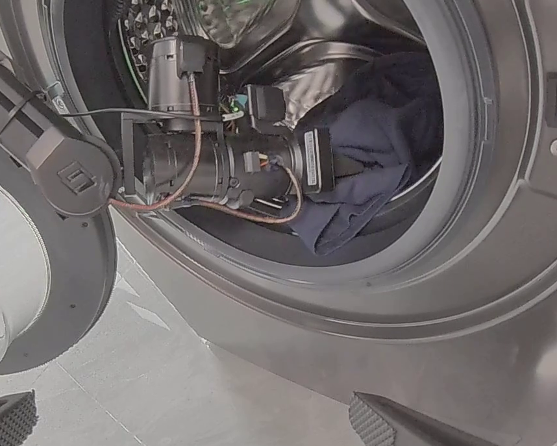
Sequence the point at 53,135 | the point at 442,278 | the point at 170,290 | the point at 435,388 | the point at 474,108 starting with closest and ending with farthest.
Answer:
the point at 474,108 < the point at 53,135 < the point at 442,278 < the point at 435,388 < the point at 170,290

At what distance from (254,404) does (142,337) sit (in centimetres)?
34.5

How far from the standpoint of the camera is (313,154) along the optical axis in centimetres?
26.6

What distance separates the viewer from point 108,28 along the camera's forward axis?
23.7 cm

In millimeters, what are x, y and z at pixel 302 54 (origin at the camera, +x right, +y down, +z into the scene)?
(41, -232, 447)

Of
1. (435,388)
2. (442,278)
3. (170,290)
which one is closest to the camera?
(442,278)

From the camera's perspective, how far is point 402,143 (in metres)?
0.278

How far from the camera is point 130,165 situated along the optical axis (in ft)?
0.705

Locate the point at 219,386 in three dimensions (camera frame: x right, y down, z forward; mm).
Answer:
(-99, 305, 584)

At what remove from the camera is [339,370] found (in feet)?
1.342

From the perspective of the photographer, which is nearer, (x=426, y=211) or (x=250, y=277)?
(x=426, y=211)

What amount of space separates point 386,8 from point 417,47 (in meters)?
0.058

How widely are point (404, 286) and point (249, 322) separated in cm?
25.1

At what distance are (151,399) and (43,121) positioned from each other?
1.983 ft

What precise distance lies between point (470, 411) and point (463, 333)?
0.154m

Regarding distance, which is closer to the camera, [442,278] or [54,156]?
[54,156]

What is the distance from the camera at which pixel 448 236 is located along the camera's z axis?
0.193 m

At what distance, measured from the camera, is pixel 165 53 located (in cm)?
21.1

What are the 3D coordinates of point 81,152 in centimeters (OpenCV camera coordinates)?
(-12.5, -4.7, 19.0)

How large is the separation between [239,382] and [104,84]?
0.533 metres

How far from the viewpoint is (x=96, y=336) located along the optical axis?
2.557 ft

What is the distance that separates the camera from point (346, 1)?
1.185 ft

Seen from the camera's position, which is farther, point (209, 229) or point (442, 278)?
point (209, 229)
